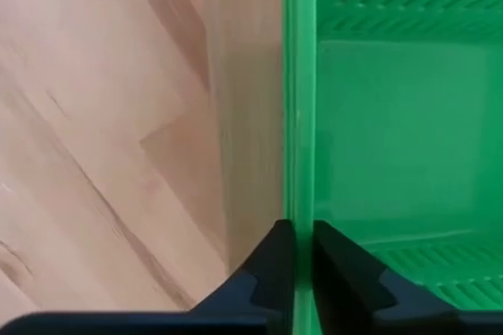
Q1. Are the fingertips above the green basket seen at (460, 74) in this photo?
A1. No.

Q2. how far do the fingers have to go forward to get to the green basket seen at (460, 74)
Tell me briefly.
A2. 12 centimeters forward.

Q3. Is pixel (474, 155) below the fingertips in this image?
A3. No.

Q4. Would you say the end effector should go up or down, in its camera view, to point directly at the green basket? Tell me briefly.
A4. Up from the camera's view.

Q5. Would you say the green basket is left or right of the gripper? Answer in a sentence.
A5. It's right for the green basket.

